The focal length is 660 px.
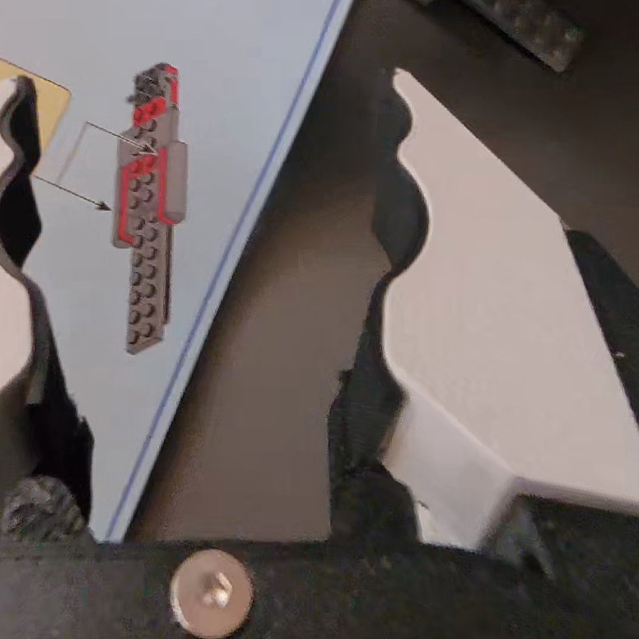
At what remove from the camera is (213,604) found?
6.0 cm

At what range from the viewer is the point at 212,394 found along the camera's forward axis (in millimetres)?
190

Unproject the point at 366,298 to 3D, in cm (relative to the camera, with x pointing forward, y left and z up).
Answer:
(20.3, -1.2, 0.9)

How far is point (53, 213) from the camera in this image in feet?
0.569

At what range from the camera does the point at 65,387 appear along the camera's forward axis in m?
0.175

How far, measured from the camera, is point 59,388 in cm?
17.3

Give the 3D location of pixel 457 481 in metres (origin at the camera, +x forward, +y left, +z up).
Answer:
(0.074, -0.012, -0.014)

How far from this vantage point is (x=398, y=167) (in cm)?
10.3

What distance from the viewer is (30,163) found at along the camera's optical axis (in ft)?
0.382

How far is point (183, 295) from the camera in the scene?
7.27 inches

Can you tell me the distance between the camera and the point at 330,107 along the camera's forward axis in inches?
7.80
